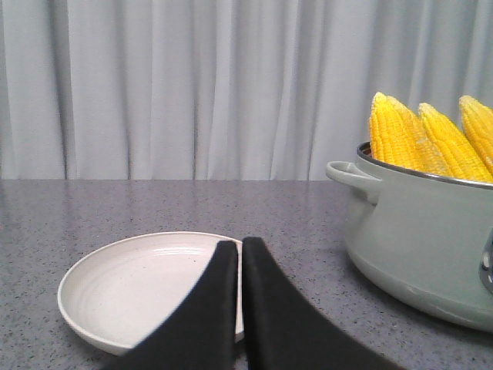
Question: Relative to the gripper, which way, left or right in the camera view, is the corn's sideways misalignment?
Answer: Right

Question: Fill the blank with right or left so the sentence is incorrect for the camera view: 'The gripper is not to the ___ of the corn.'
Answer: Left

